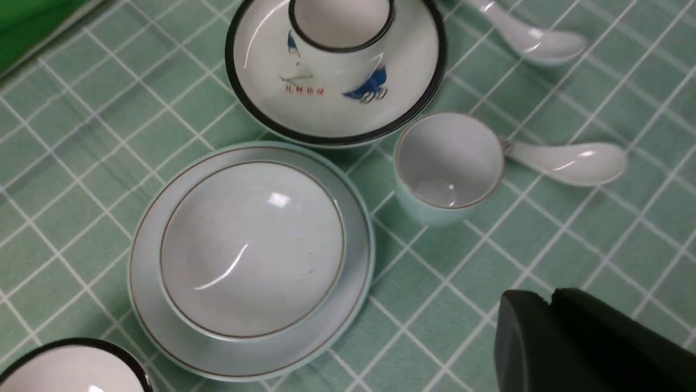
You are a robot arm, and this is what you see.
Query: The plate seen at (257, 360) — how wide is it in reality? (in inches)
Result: Looks like 7.2 inches.
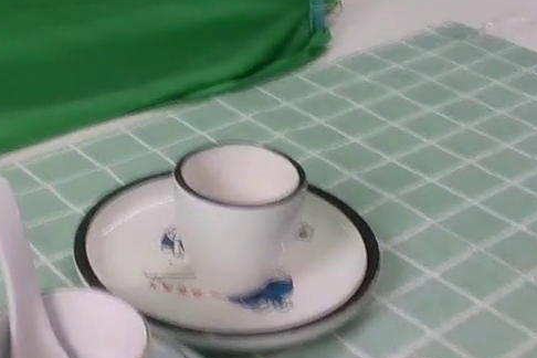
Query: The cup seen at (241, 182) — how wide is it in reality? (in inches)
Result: Looks like 2.8 inches.
